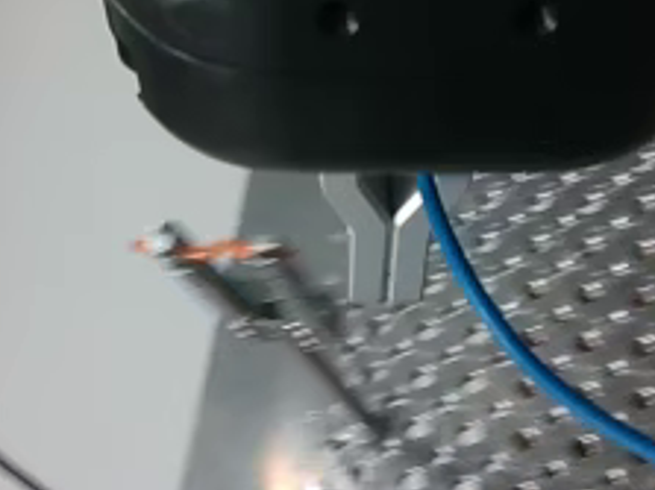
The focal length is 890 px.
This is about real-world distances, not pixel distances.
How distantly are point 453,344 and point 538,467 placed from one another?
5.6 centimetres

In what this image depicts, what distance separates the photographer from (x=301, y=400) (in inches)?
14.06

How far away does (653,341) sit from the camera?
13.12 inches

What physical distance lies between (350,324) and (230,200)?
0.375 feet

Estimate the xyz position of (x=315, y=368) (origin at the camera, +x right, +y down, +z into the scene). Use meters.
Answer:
(-0.004, 0.039, 0.278)

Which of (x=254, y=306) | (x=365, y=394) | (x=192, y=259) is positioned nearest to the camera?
(x=192, y=259)

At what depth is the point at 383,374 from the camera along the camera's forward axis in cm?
35.4

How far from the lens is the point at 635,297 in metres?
0.343

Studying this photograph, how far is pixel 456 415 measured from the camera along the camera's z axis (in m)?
0.338

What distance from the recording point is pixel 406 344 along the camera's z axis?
1.171 ft

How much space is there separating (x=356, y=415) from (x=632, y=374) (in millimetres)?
102

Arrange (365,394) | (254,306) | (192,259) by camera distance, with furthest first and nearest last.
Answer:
(365,394) → (254,306) → (192,259)

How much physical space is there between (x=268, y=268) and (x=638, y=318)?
0.187 metres

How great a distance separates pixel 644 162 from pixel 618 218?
27 millimetres

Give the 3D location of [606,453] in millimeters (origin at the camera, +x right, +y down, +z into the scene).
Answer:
(99, 74, 319)

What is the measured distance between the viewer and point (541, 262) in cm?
35.6

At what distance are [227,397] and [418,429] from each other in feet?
0.261

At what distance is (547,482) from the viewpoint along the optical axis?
1.048ft

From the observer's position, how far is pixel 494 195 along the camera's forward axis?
0.374m

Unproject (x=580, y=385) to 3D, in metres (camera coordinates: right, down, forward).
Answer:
(0.094, 0.052, 0.332)

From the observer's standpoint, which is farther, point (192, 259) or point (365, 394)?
point (365, 394)
